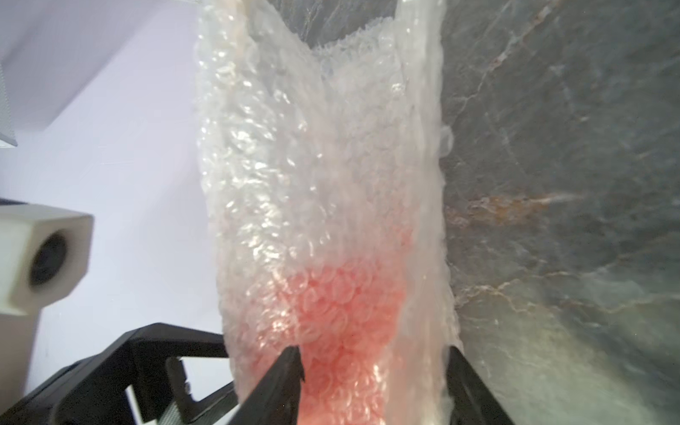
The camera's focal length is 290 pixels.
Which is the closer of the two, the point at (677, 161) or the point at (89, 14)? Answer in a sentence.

In the comparison between the point at (677, 161) and the point at (89, 14), the closer to the camera is the point at (677, 161).

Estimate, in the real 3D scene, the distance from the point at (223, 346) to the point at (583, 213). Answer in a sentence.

The real-world distance between the point at (223, 346) and the point at (583, 213) is approximately 0.182 m.

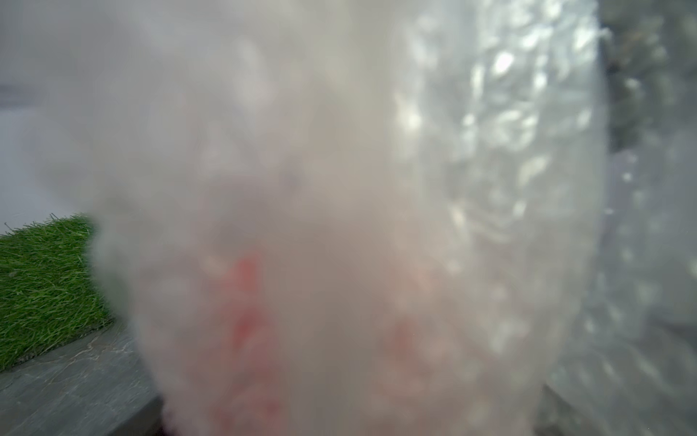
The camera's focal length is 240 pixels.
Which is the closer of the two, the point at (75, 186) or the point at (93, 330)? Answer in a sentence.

In the comparison between the point at (75, 186) and the point at (93, 330), the closer to the camera is the point at (93, 330).

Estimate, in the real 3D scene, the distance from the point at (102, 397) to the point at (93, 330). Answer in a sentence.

The real-world distance between the point at (102, 397) and the point at (93, 330) is approximately 0.080 m.

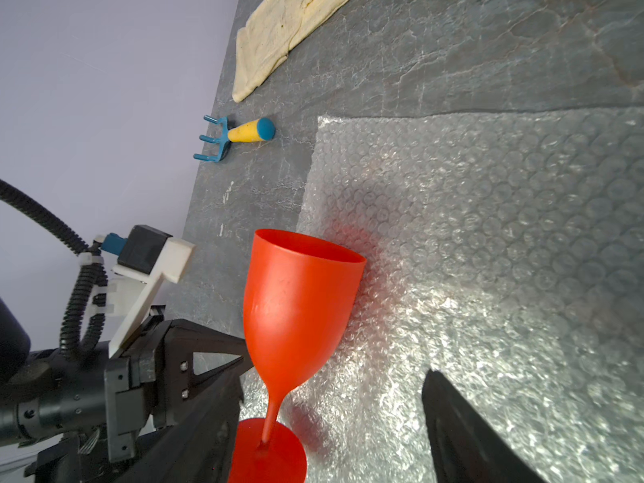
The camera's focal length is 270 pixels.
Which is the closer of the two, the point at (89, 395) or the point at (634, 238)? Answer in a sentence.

In the comparison between the point at (89, 395) and the point at (634, 238), the closer to the camera is the point at (634, 238).

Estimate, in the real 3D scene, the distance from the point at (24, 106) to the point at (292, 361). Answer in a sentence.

The real-world distance between the point at (24, 106) and the point at (292, 361) is approximately 0.567 m.

